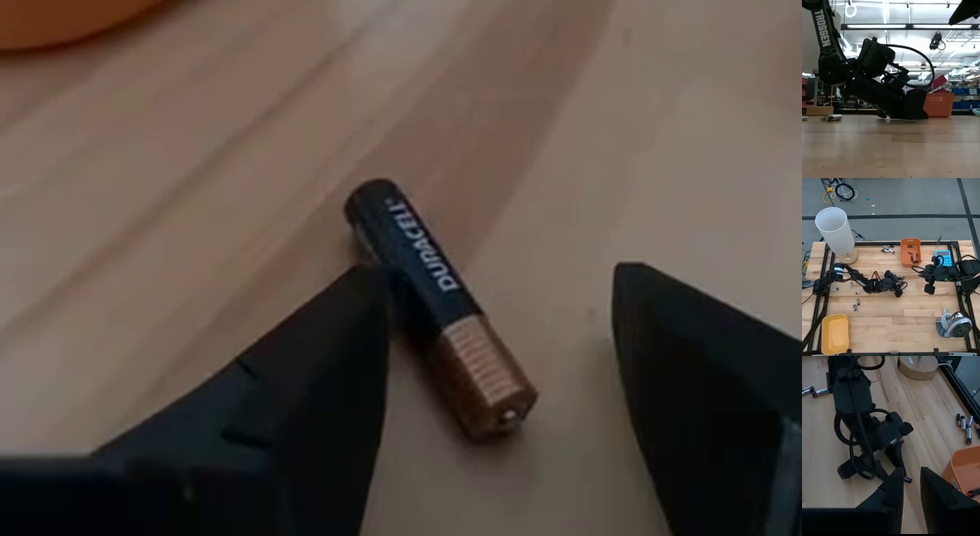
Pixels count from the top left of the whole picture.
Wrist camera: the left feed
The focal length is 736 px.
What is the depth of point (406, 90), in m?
0.150
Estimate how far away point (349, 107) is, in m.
0.144
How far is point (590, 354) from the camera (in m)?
0.107
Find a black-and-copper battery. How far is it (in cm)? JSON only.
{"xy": [440, 309], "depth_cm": 9.9}
